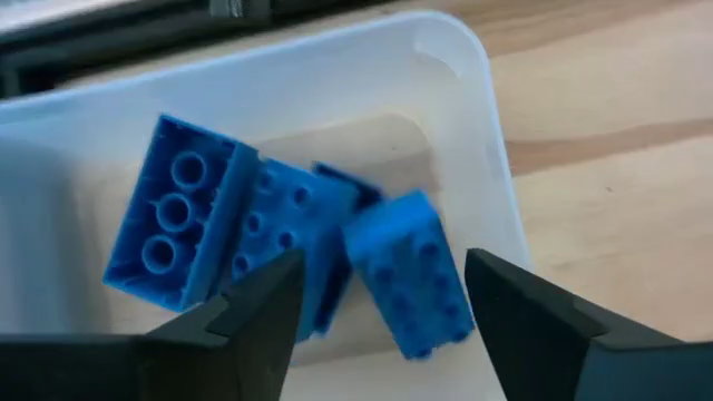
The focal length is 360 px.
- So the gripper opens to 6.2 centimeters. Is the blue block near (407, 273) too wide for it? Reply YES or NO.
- NO
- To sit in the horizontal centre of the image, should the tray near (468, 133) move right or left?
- left
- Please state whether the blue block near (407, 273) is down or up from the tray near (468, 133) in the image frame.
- down
